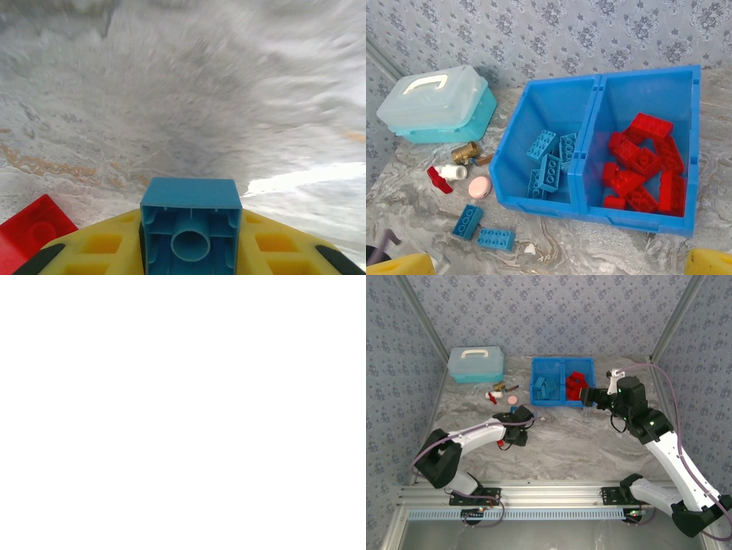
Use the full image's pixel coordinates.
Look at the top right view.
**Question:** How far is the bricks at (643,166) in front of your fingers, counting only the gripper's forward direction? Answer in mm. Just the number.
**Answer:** 308

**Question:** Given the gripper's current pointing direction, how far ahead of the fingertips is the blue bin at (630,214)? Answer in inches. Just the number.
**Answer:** 9.1

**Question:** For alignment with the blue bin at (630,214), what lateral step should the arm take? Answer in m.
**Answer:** right 0.102

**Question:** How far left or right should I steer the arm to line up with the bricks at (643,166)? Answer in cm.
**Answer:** right 13.9

